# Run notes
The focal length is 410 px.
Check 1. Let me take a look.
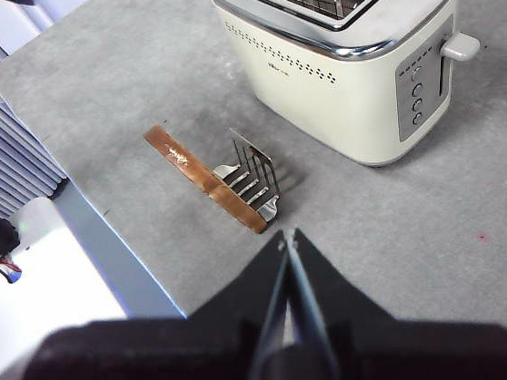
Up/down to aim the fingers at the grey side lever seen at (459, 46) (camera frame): Up
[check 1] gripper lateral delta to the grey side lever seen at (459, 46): Right by 6.0 inches
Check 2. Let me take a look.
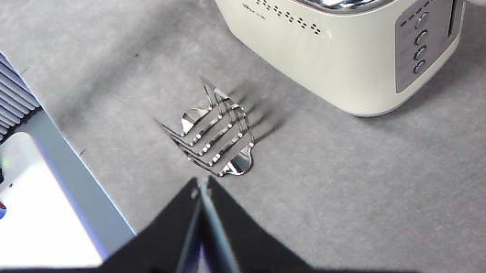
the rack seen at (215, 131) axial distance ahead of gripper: 13.3 inches
